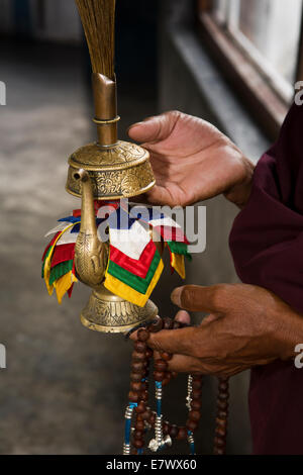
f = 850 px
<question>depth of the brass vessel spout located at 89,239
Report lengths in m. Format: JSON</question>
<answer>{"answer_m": 0.834}</answer>
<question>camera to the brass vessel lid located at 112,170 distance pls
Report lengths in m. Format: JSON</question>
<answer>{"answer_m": 0.838}</answer>
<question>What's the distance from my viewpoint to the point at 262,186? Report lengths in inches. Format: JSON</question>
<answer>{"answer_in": 39.4}</answer>
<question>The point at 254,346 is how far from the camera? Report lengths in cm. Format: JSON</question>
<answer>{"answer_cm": 95.0}</answer>
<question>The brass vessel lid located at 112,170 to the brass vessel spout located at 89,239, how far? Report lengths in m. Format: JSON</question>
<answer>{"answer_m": 0.071}</answer>
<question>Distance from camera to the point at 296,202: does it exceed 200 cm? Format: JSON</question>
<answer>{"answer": false}</answer>
